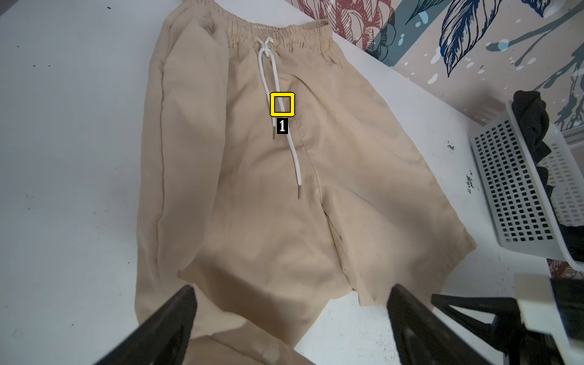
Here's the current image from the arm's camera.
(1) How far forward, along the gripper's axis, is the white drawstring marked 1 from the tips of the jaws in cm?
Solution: 29.4
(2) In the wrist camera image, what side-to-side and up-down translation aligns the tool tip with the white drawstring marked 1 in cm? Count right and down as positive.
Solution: [-1.0, -3.7]
